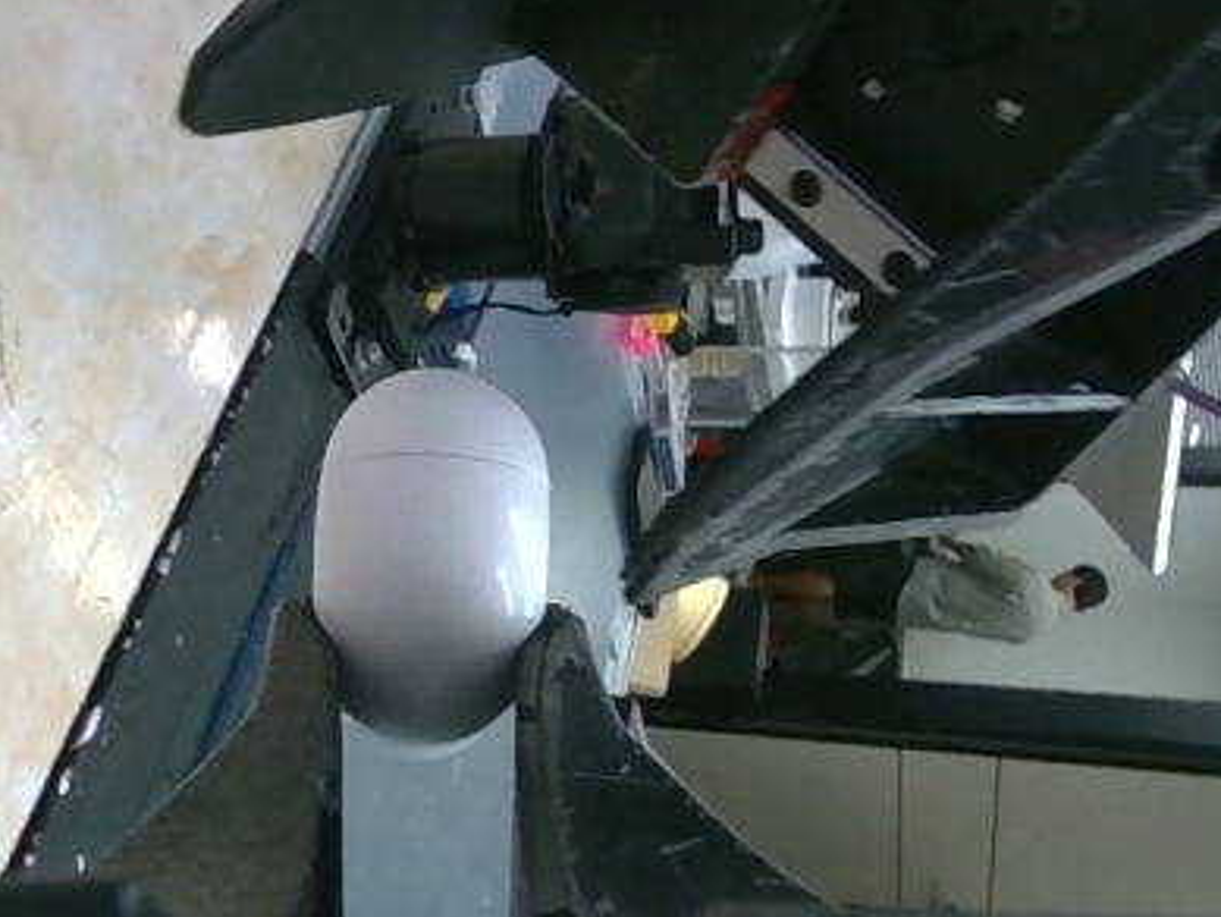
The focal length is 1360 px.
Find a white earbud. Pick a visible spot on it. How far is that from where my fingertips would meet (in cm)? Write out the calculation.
Where the fingertips would meet: at (446, 642), depth ≈ 14.9 cm
White earbud: at (437, 482), depth ≈ 13.1 cm
Forward = object depth − fingertip depth = 13.1 − 14.9 = -1.8 cm
Right of the fingertips ≈ -0.1 cm
Down from the fingertips ≈ -1.8 cm
Straight-line distance = √(forward² + right² + down²) = √((-1.8)² + (-0.1)² + (-1.8)²) = 2.5 cm
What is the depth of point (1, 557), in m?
0.358
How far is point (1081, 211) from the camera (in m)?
0.150
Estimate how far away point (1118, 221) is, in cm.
14.9
